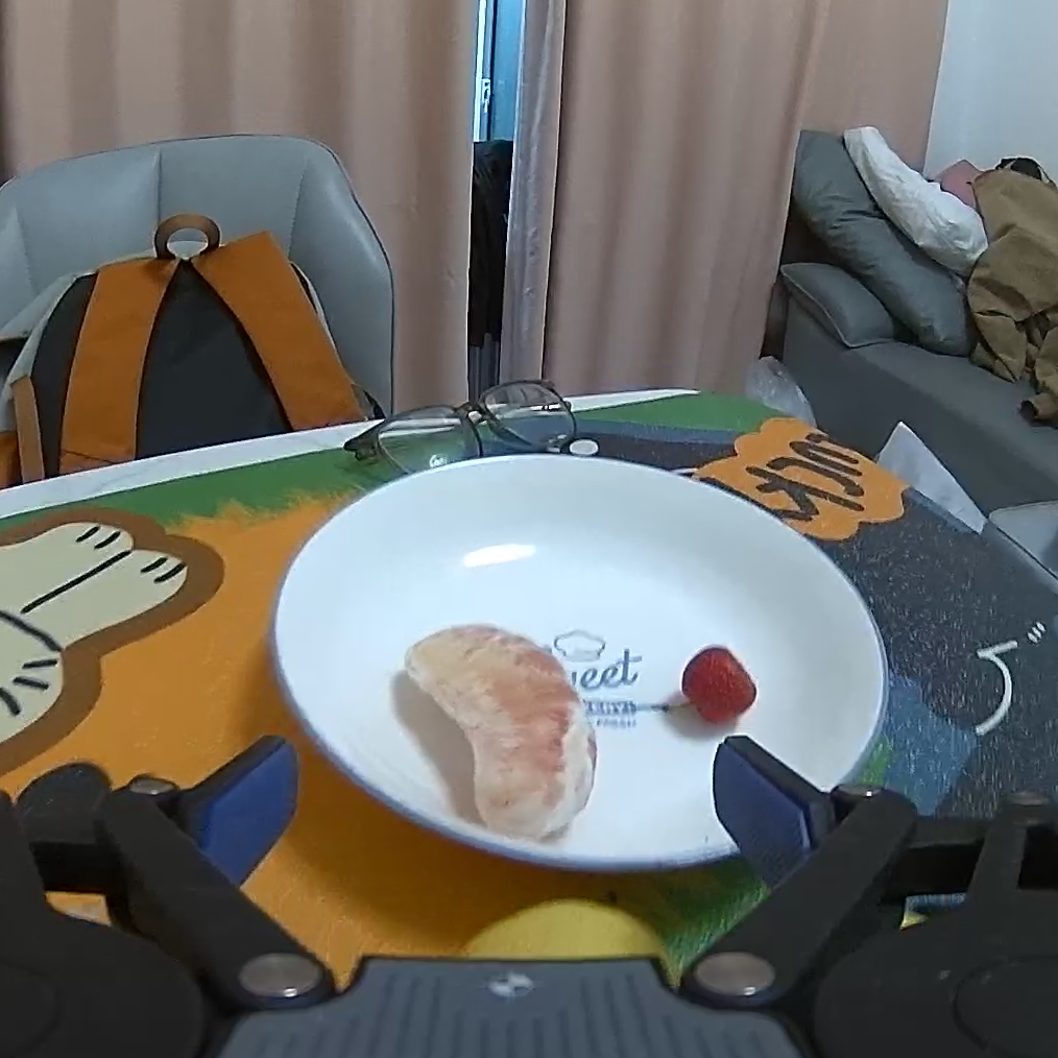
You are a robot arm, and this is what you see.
[request] Is the red fruit more than 4.2 centimeters in width? (Y/N)
[reply] N.
[request] Guess how far the peeled pink pomelo segment is from the lens. (Unit: centimetres) Just the number.
[reply] 21.8
[request] Which is farther from the spot the photo was taken from, the white plate or the red fruit?
[reply] white plate
